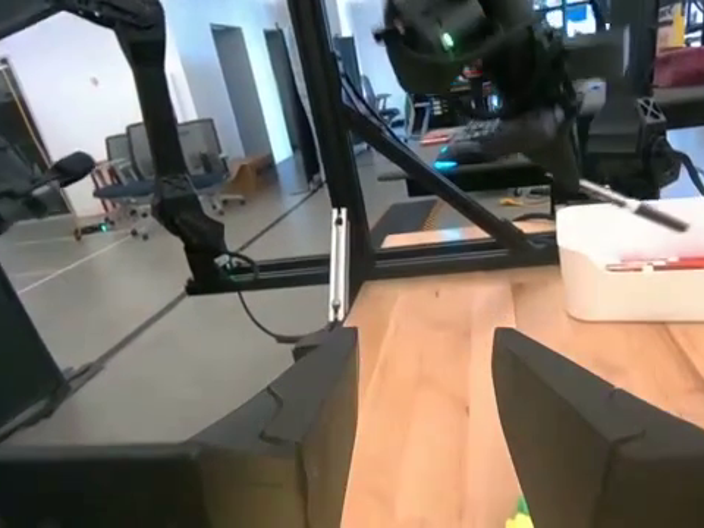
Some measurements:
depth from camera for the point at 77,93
4.73 m
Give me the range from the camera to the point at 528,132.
0.36 m
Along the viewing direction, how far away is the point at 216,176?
4.92 m
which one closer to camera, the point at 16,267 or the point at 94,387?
The point at 94,387
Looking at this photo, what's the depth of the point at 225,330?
2.52 m
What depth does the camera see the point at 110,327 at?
2.86 m
